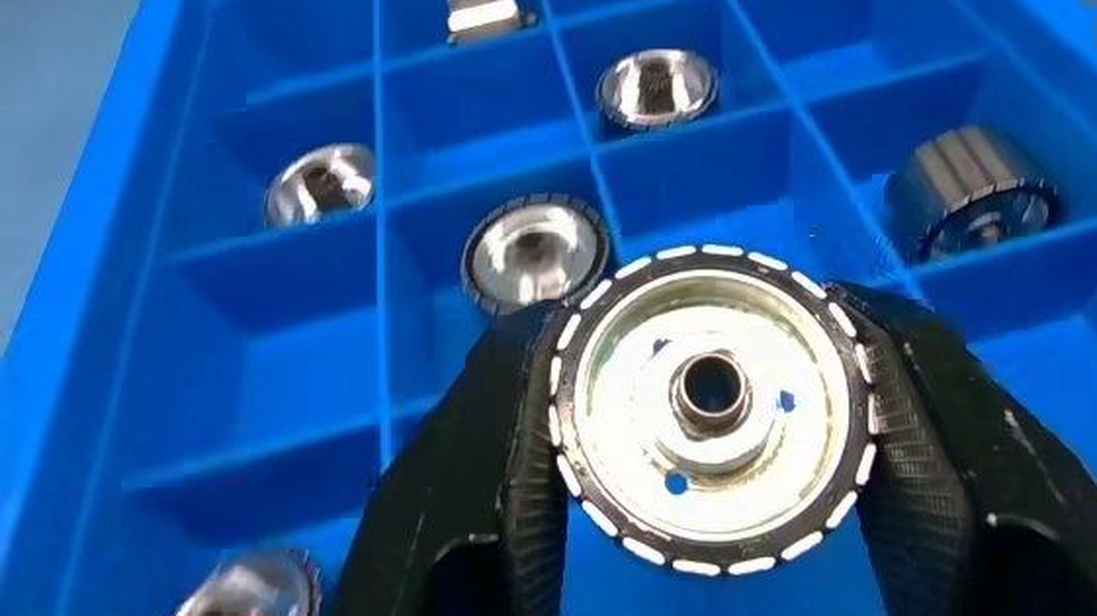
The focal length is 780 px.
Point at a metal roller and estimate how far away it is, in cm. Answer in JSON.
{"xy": [966, 194], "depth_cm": 17.3}
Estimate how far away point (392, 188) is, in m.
0.20
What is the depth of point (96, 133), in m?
0.18
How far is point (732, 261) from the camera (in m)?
0.09
